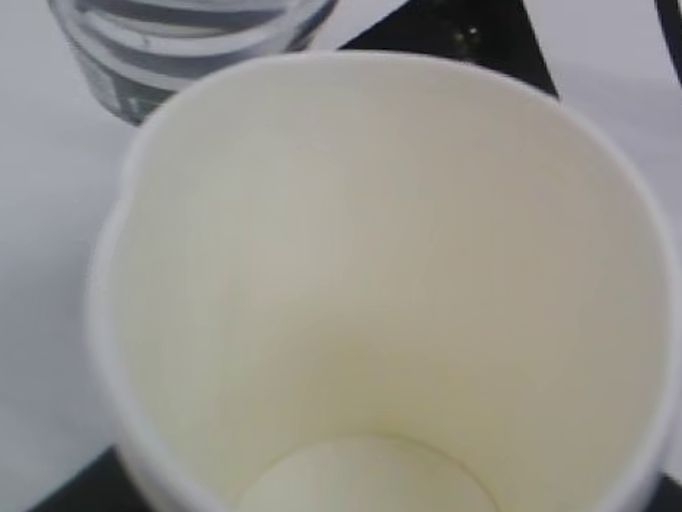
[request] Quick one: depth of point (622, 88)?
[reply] 36.0 cm
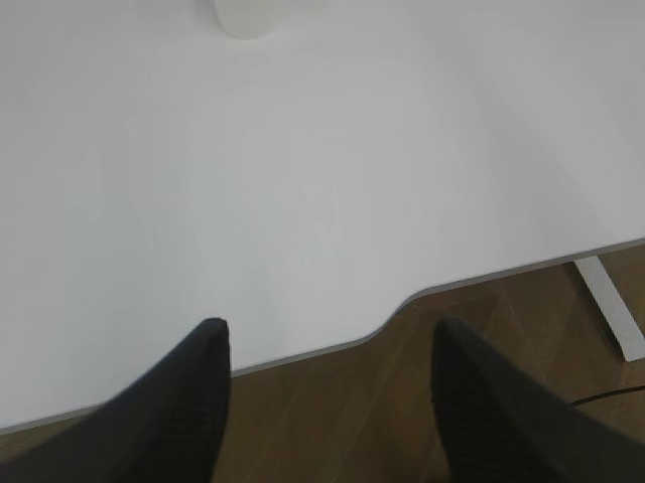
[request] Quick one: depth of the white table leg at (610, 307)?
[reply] 121.2 cm
